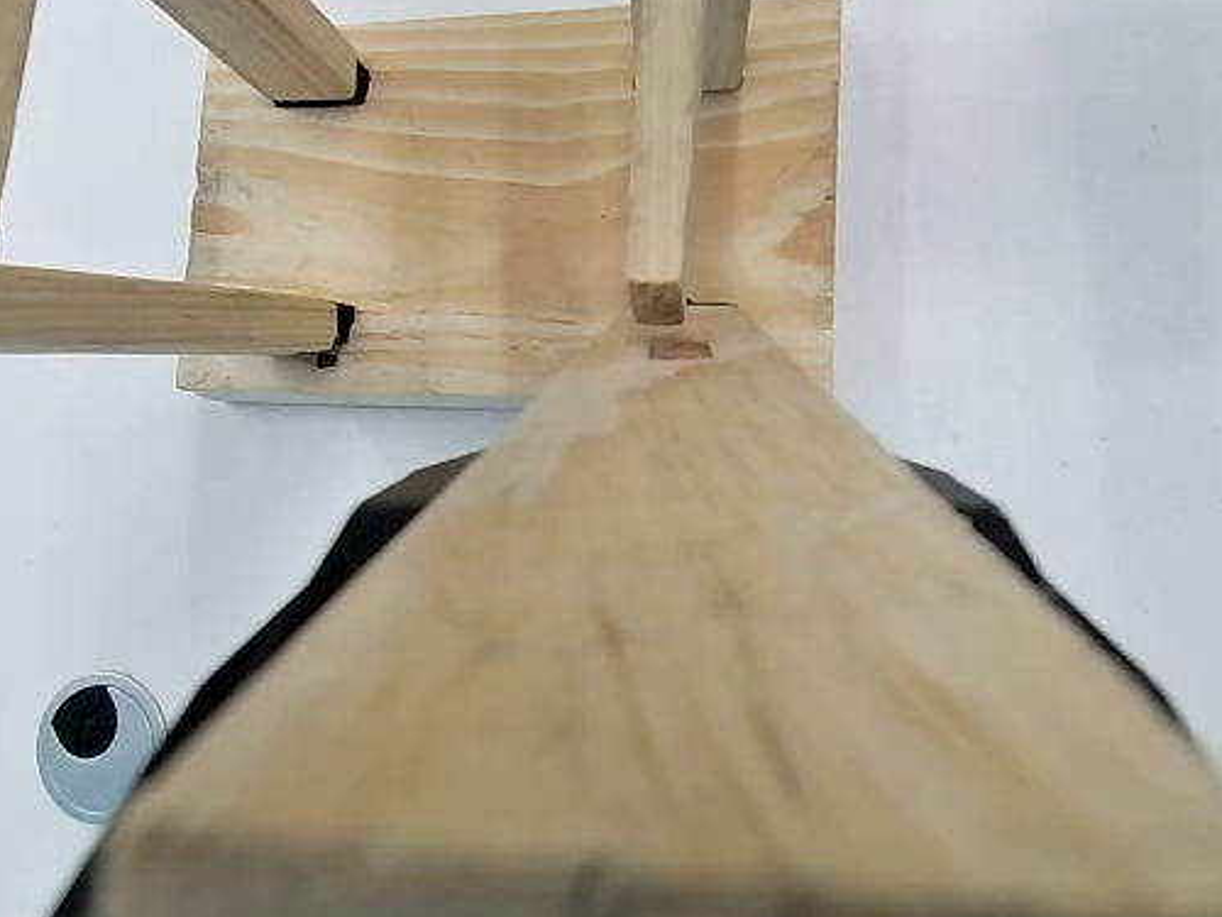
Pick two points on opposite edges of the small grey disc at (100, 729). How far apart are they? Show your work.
Actual span ≈ 5.2 cm
Edge pixels: (54, 801), (134, 678)
Span in pixels = √((134 - 54)² + (801 - 678)²) = 147 px
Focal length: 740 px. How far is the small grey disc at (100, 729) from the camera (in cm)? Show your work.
Depth = focal length × actual span / span in pixels = 740 × 5.2 / 147 = 26.2 cm
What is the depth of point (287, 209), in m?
0.22
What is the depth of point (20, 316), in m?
0.12
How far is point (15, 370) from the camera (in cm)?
27.2
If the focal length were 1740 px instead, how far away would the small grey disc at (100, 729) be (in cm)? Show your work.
Depth = focal length × actual span / span in pixels = 1740 × 5.2 / 147 = 61.6 cm
